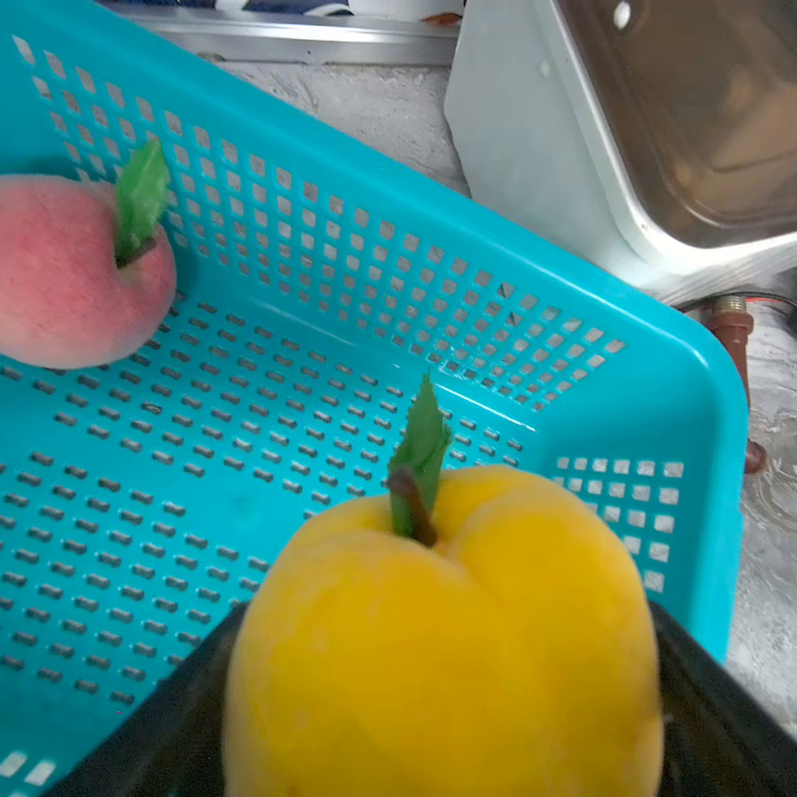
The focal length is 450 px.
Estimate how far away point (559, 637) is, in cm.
6.7
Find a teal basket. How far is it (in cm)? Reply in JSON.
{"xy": [56, 519], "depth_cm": 19.7}
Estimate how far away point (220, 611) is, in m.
0.205
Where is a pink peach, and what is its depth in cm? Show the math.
Location: (33, 289)
Edges: (33, 365), (64, 179)
Size in pixels = √((64 - 33)² + (365 - 179)²) = 189 px
Actual size ≈ 6.7 cm
Depth = focal length · actual size / size in pixels = 450 · 6.7 / 189 = 16.0 cm
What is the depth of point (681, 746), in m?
0.080
